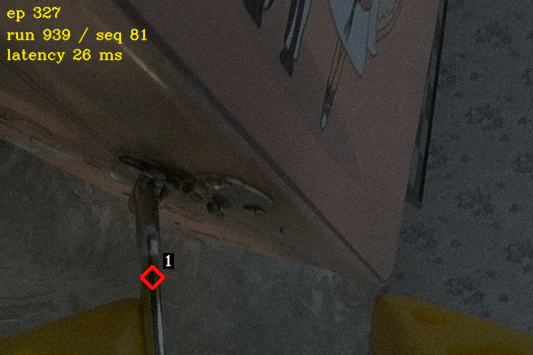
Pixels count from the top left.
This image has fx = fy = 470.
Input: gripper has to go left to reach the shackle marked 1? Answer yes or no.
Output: yes
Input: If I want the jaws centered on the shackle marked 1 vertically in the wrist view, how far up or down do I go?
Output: Move 12mm up.
